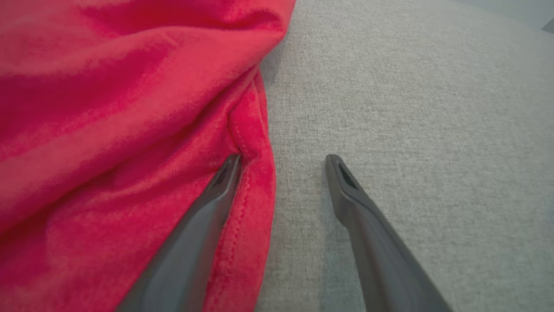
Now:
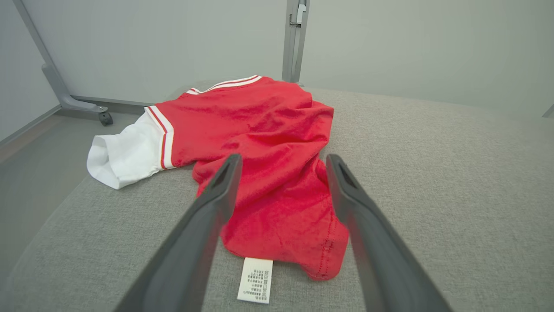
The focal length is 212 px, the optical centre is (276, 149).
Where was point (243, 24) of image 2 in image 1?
out of view
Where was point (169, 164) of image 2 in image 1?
out of view
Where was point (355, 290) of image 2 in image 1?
out of view
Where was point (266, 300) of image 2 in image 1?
out of view
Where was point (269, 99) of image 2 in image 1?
out of view
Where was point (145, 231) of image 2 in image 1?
out of view
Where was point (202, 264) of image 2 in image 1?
on the gripper
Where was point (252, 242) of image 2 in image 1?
out of view
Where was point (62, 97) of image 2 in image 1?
out of view
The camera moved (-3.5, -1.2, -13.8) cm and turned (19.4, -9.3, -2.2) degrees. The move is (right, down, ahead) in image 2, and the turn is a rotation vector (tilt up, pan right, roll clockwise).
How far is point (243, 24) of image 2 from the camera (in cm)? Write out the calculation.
In image 1: out of view, so can't triangulate
Estimated depth ≈ 62.2 cm
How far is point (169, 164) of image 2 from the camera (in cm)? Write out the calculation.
In image 1: out of view, so can't triangulate
Estimated depth ≈ 24.6 cm
